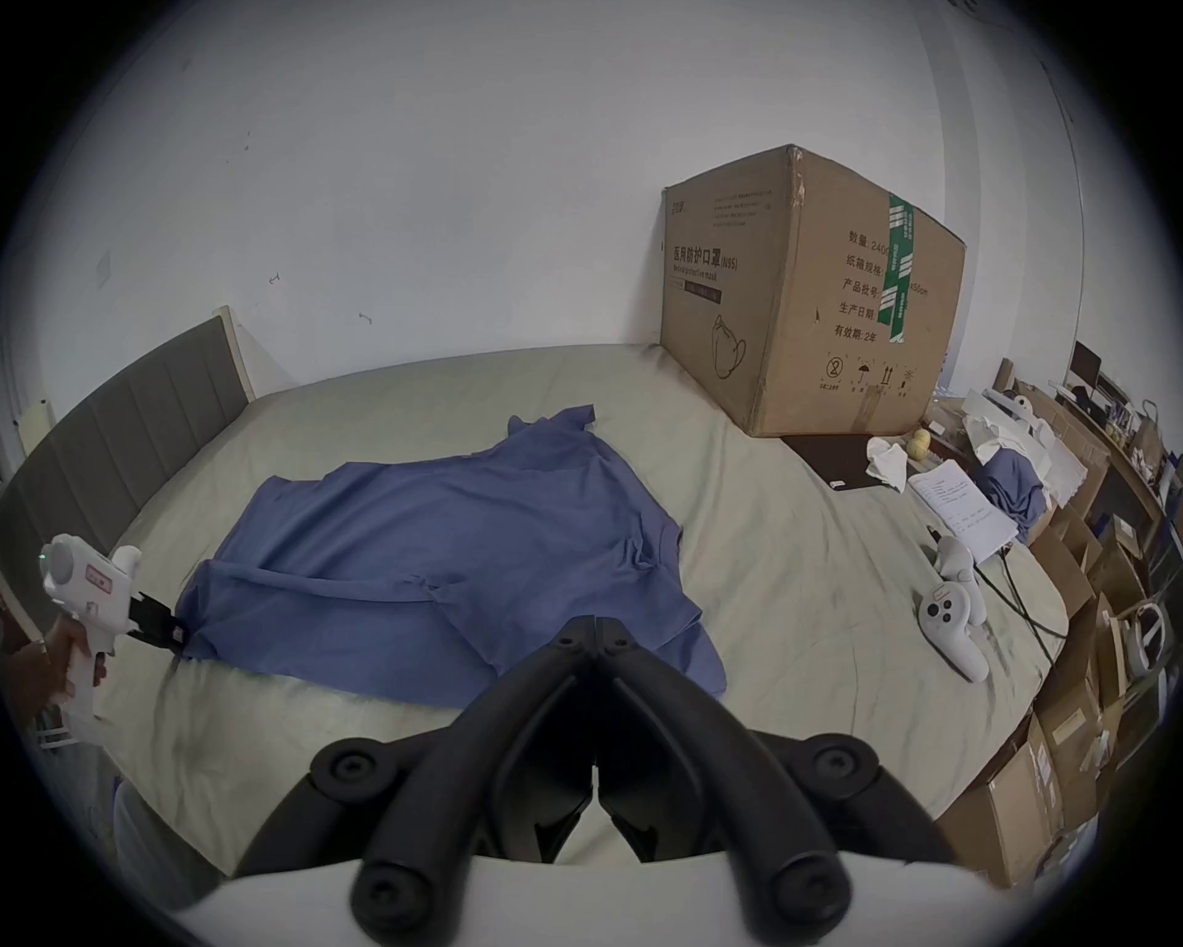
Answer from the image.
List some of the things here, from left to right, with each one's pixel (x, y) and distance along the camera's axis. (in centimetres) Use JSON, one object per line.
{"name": "blue cloth garment", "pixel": [425, 582], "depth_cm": 32.3}
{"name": "large cardboard box", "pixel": [804, 295], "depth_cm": 42.6}
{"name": "crumpled white tissue", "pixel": [888, 462], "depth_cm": 48.0}

